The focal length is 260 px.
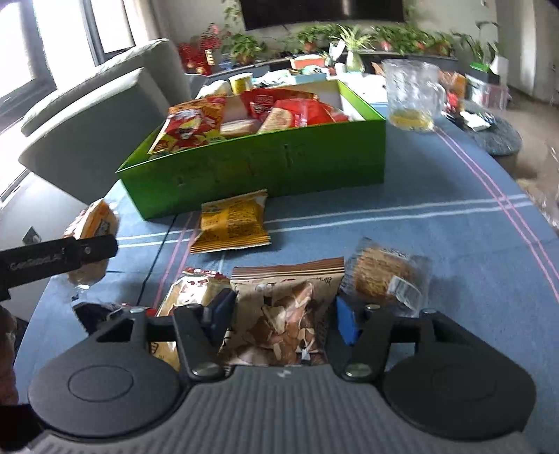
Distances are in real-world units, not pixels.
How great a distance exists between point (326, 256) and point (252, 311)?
0.289 feet

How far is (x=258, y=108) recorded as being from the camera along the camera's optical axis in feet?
1.07

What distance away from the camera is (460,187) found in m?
0.23

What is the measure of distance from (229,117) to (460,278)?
1.271 feet

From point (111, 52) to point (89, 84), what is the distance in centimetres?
159.9

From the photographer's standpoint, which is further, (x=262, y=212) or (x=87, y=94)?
(x=87, y=94)

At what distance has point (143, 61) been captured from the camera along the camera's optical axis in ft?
1.57

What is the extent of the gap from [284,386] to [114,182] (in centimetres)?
90.7

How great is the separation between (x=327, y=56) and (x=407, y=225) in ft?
4.25

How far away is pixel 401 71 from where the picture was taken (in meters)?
0.27

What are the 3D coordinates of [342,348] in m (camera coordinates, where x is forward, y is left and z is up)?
(0.124, -0.031, -0.061)

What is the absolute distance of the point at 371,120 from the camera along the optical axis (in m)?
0.21

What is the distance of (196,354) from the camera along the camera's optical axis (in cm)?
6.3

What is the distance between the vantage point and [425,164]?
264 millimetres

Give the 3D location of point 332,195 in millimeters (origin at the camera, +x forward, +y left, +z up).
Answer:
(249, -48, 35)

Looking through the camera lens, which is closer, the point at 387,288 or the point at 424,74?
the point at 387,288

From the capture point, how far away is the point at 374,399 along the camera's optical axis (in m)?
0.04

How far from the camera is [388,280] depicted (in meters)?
0.14

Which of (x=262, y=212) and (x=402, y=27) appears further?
(x=402, y=27)

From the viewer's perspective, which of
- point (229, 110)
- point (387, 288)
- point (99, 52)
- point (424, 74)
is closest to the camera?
point (387, 288)

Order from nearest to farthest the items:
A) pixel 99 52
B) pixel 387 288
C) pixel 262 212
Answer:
pixel 387 288
pixel 262 212
pixel 99 52

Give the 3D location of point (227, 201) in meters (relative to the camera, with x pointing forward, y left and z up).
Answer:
(0.256, 0.055, 0.031)

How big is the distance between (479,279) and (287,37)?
2.68 meters
